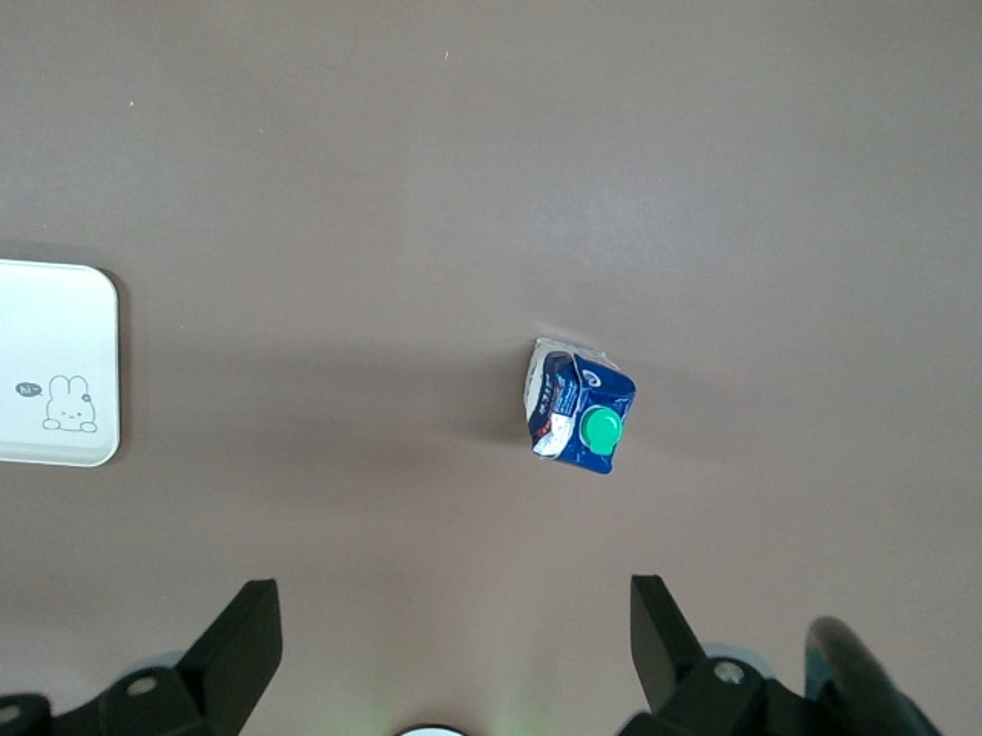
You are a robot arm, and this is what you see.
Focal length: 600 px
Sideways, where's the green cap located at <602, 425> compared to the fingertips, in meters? 0.094m right
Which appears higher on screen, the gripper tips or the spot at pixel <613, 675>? the gripper tips
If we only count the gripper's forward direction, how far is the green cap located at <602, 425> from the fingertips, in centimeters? 28.2cm
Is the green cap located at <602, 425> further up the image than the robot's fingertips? yes
